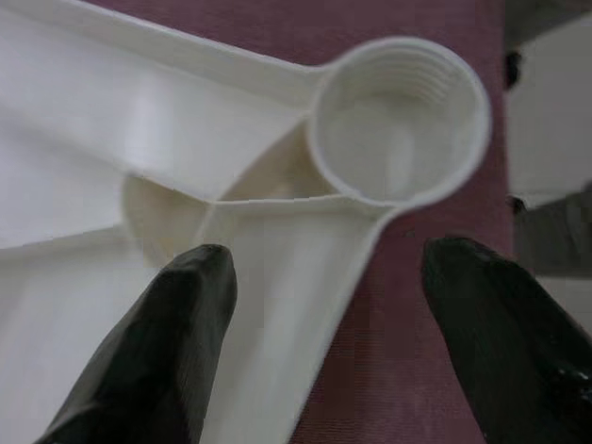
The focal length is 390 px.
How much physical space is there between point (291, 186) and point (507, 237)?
0.08 meters

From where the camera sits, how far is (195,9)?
162 mm

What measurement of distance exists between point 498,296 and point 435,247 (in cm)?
2.9

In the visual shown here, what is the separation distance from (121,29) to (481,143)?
14.8 centimetres

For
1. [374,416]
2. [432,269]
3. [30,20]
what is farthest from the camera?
[30,20]

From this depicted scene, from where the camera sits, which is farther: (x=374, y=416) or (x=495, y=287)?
(x=374, y=416)

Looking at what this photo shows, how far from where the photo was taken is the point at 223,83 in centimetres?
15.6

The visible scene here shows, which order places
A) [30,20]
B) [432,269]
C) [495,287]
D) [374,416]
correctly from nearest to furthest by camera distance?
1. [495,287]
2. [432,269]
3. [374,416]
4. [30,20]

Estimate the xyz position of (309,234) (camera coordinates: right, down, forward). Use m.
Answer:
(0.005, 0.004, 0.139)

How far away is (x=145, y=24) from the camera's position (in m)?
0.15

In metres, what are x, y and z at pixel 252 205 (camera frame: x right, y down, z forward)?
(-0.016, -0.006, 0.141)

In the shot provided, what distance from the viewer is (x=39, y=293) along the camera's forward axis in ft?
0.49

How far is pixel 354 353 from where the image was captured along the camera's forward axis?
0.448ft

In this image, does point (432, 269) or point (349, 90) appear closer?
point (432, 269)

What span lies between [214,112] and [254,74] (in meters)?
0.02

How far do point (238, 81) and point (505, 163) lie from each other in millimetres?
105

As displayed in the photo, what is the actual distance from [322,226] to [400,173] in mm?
34

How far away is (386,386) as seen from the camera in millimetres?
136

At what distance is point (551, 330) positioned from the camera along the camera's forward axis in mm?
60

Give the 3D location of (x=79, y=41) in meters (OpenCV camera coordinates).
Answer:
(-0.095, -0.079, 0.168)

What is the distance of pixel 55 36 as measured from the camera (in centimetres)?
17.0

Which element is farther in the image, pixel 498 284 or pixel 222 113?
pixel 222 113

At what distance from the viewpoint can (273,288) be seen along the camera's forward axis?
0.14m
